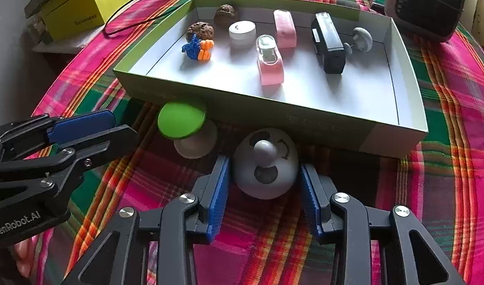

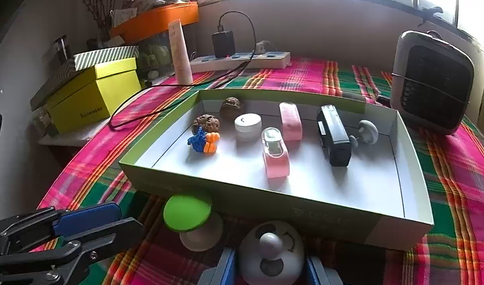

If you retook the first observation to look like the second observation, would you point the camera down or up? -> Up
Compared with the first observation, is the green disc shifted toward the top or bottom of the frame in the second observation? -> Bottom
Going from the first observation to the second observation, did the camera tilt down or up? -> Up
